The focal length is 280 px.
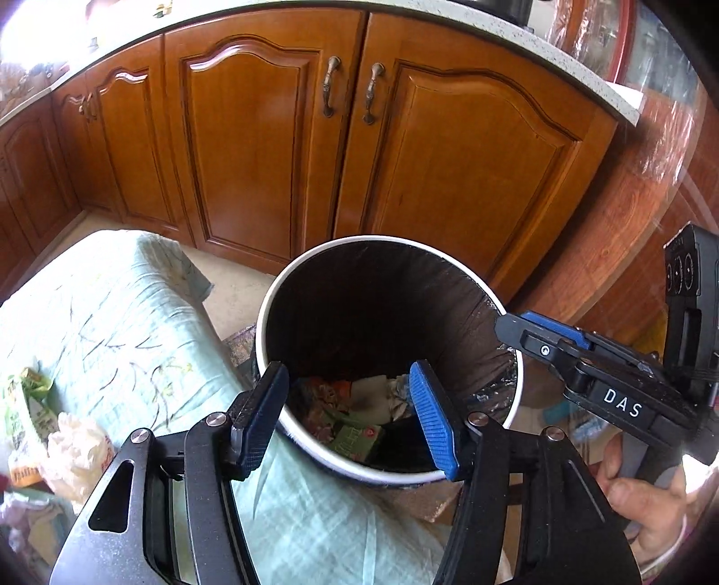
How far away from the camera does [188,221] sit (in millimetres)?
717

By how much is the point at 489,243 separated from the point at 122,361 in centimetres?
59.6

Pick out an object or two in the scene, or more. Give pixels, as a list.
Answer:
- wrappers (23, 414)

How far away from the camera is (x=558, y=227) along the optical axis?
1.335 ft

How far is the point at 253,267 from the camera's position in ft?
2.570

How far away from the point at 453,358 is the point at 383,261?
0.126 metres

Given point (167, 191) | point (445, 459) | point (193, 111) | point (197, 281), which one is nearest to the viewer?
point (445, 459)

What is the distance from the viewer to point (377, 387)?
0.329 meters

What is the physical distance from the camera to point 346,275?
0.835ft

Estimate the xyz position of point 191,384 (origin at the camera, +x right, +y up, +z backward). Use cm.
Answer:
(-10.4, -6.0, -16.0)

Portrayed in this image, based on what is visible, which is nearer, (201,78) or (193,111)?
(201,78)

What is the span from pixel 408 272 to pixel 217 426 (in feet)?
0.746

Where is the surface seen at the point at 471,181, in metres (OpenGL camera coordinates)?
(0.220, 0.200, -0.423)

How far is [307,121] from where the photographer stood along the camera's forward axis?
1.399ft

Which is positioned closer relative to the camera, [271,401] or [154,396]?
[271,401]

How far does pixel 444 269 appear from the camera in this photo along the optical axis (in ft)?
0.815

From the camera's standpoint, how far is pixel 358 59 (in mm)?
319

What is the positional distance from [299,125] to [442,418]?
512 millimetres
